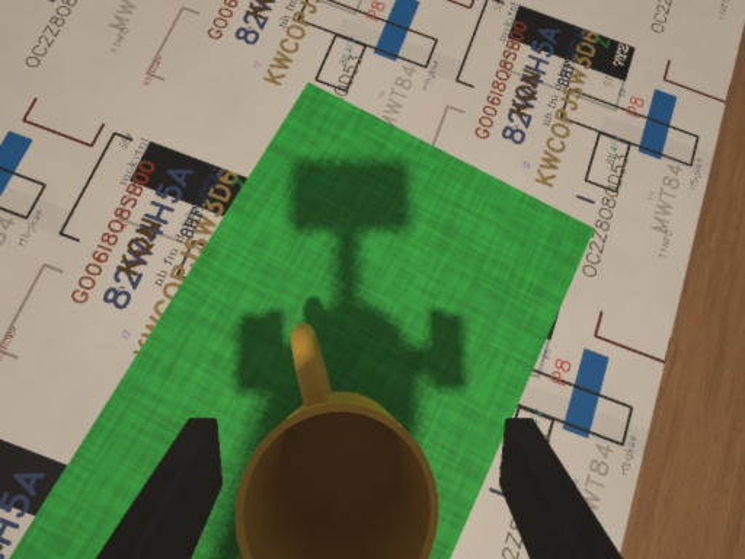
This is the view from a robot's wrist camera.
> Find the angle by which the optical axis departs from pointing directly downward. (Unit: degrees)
~12 degrees
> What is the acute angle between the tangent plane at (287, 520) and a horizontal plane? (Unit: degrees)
~90 degrees
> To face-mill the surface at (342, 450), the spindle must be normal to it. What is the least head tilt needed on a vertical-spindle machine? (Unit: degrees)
~0 degrees
